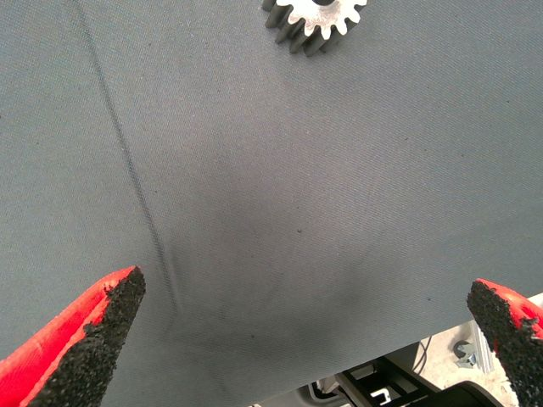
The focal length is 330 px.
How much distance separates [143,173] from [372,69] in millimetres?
122

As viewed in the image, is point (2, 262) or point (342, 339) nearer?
point (2, 262)

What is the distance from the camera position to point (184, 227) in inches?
6.12

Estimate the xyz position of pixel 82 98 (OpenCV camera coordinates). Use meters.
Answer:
(-0.083, -0.046, 0.139)

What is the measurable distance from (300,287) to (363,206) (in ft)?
0.18

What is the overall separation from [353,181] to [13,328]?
172mm

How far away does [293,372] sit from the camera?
0.18 meters

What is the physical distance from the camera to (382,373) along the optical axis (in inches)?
25.55

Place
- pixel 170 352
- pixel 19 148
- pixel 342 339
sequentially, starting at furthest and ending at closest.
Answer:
pixel 342 339 → pixel 170 352 → pixel 19 148

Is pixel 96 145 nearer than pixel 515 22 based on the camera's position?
Yes

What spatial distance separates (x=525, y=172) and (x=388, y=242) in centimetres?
9.6

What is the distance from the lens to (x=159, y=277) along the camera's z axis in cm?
15.6

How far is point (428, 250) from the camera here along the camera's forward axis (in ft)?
0.61

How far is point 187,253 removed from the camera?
0.16 meters

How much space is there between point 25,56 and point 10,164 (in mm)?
45

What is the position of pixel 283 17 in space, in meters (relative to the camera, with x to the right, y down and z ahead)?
(0.003, -0.081, 0.140)

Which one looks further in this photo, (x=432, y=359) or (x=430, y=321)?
(x=432, y=359)

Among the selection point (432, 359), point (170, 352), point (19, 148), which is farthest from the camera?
point (432, 359)

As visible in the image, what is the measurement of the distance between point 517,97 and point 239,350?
20.8 centimetres

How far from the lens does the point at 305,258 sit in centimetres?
17.1

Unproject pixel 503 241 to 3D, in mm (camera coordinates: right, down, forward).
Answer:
(136, 21, 196)

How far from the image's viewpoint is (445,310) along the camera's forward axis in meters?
0.19

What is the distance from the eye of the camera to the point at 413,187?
7.05 inches
